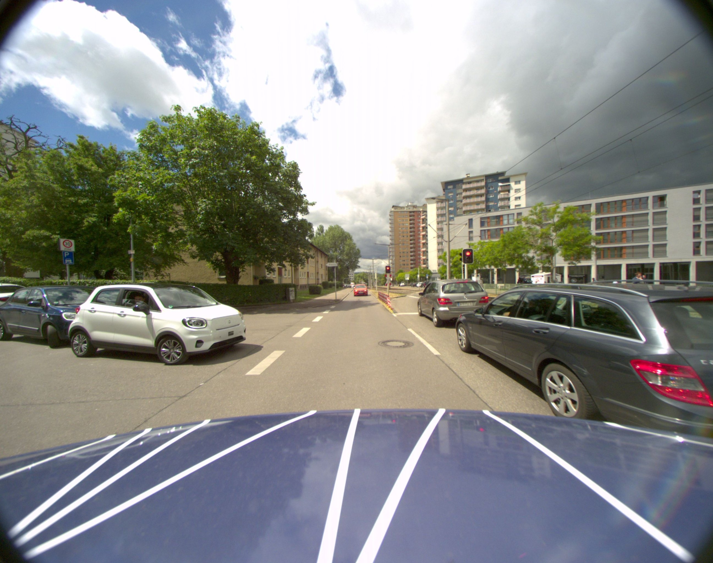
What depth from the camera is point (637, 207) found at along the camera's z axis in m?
46.8

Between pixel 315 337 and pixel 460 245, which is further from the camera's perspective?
pixel 460 245

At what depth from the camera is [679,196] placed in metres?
41.8

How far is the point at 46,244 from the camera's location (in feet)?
46.3

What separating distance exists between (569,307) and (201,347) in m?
5.74

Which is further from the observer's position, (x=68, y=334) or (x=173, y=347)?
(x=68, y=334)

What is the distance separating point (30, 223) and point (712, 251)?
80.9m

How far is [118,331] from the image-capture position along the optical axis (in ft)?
16.2

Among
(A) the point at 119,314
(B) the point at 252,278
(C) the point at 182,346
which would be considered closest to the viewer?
(C) the point at 182,346

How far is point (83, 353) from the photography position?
5.20 m

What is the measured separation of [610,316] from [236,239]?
14971mm

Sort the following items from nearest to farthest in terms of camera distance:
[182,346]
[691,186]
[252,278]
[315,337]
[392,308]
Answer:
[182,346] → [315,337] → [392,308] → [252,278] → [691,186]

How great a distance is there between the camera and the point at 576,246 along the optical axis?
2096 cm

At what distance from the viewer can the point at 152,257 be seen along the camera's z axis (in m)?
19.6

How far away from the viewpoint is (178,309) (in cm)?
636

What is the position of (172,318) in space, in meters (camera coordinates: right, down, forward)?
(-3.62, 0.67, 4.90)

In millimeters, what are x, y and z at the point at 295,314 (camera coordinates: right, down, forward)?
(-3329, 1618, 13342)

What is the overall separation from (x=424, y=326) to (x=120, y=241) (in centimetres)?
2337

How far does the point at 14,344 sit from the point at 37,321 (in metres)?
2.18

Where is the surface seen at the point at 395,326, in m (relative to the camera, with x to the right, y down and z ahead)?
(1.39, 1.56, 9.36)

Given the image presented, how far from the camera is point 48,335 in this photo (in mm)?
6073

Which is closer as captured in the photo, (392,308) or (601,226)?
(392,308)

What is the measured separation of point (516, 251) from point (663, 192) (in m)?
42.2
